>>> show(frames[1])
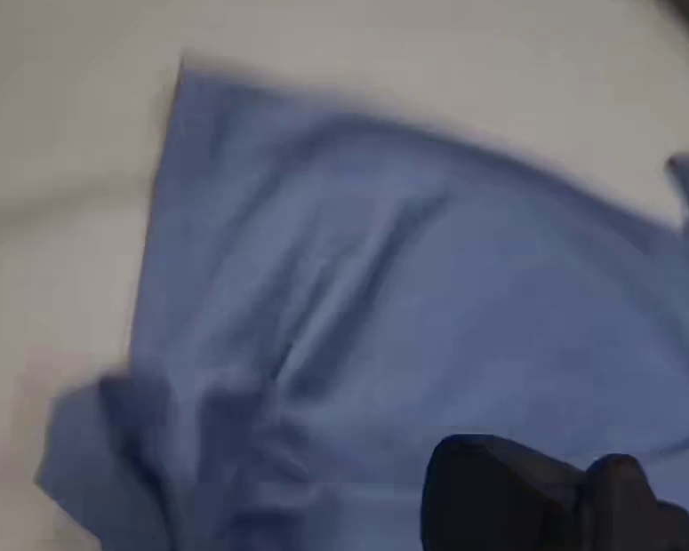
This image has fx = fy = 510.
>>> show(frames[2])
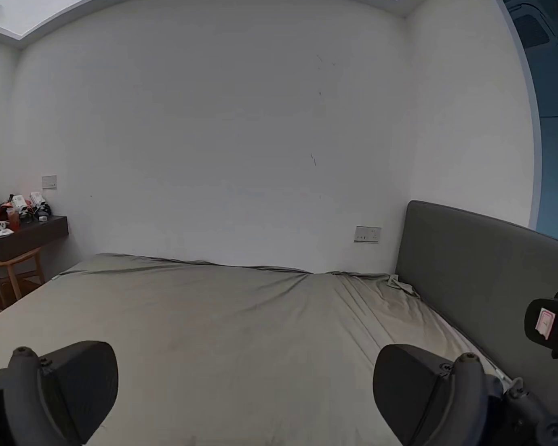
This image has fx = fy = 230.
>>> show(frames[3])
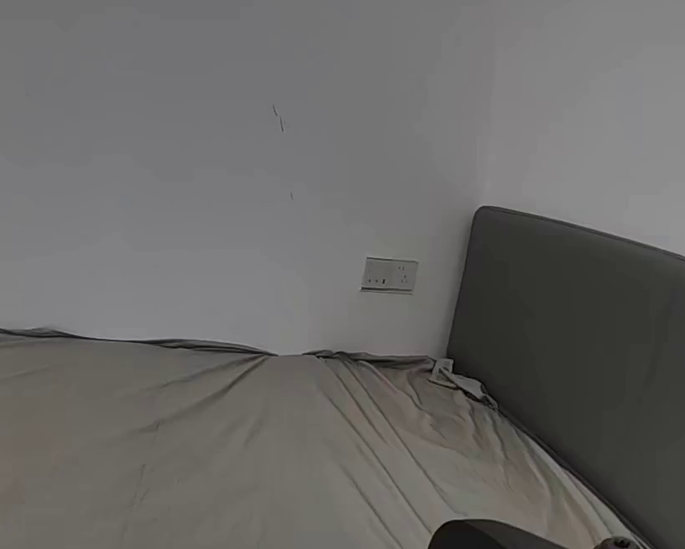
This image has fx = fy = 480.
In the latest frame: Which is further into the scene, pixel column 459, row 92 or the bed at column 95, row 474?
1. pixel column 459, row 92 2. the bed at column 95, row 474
1
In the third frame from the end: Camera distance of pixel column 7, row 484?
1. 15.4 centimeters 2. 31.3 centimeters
1
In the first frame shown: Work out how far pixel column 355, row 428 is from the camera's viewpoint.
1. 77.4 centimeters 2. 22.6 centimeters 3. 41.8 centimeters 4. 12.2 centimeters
2
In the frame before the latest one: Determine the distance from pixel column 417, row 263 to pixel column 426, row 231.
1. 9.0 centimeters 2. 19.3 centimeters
2
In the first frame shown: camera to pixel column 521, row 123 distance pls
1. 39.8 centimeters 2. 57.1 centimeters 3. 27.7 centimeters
1
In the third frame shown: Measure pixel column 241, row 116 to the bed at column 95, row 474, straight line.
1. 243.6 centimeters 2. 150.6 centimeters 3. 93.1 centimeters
3
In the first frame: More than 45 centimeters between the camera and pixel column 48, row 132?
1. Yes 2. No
2
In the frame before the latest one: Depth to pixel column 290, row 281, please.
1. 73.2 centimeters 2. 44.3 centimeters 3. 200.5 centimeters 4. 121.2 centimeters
4
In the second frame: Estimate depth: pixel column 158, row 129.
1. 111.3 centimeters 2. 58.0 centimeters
1
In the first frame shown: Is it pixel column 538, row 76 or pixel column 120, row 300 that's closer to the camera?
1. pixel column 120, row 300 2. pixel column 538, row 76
1
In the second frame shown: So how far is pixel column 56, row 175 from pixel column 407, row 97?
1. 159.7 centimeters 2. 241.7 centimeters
2
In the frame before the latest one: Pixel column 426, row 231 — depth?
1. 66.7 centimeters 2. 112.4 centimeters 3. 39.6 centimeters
2
